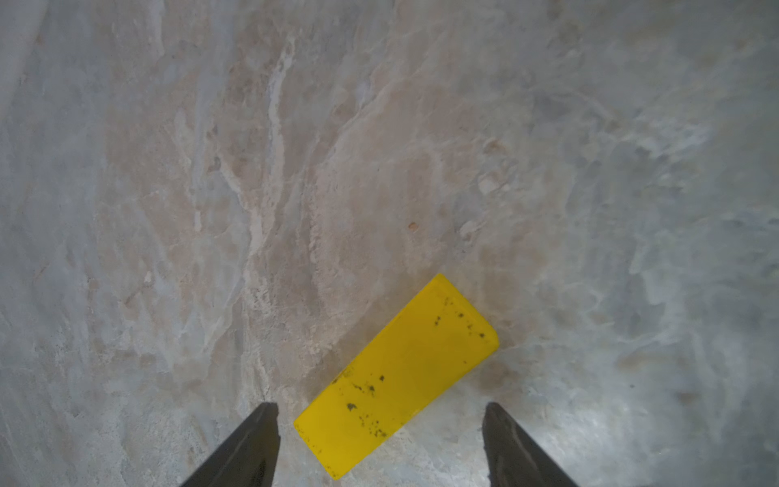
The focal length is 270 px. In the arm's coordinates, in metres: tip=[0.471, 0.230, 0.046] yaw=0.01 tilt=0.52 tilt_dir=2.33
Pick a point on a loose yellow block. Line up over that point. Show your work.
Loose yellow block: pixel (395, 374)
Where the gripper would land: (389, 396)
Offset right in the picture: about 0.002 m
Offset up in the picture: about 0.009 m
Picture right, in the arm's axes = (cos(yaw), sin(yaw)) = (cos(0.01), sin(0.01)) = (1.000, 0.010)
Picture up, in the arm's axes = (-sin(yaw), cos(yaw)) = (-0.010, 1.000)
Move = offset right * picture right + offset up * picture up = 0.002 * (1.000, 0.010) + 0.009 * (-0.010, 1.000) = (0.002, 0.009) m
Goal = tip + move = (0.471, 0.230) + (0.002, 0.009) = (0.473, 0.239) m
Length of the move = sqrt(0.002^2 + 0.009^2) = 0.009 m
Lined up before the move (within 0.02 m)? 0.009 < 0.02, so yes
